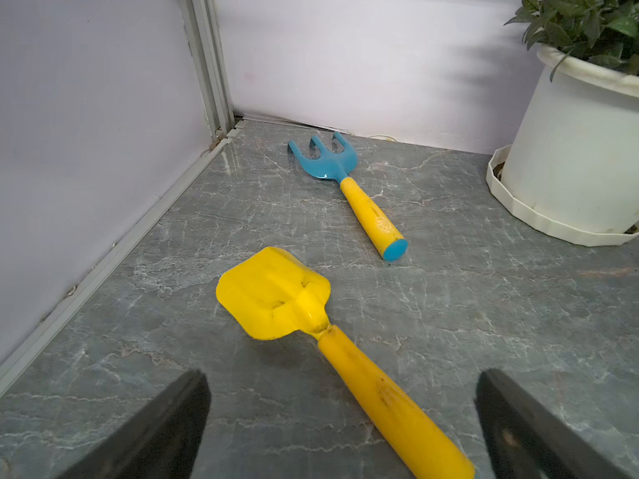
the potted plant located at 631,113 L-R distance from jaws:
right: 8.5 inches
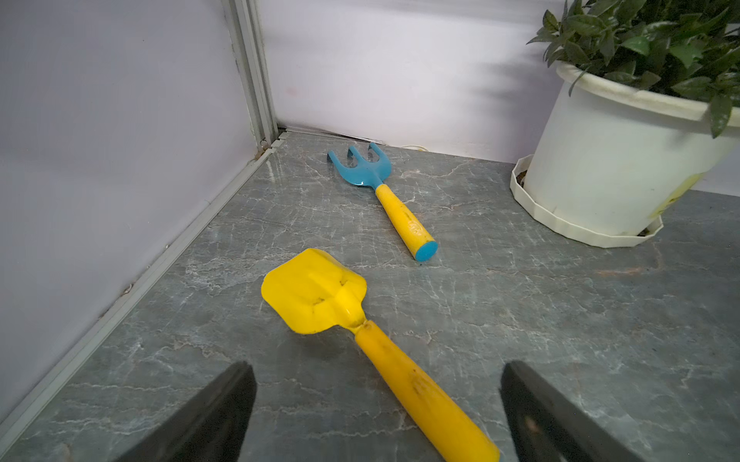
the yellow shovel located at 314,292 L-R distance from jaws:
left: 1.8 inches
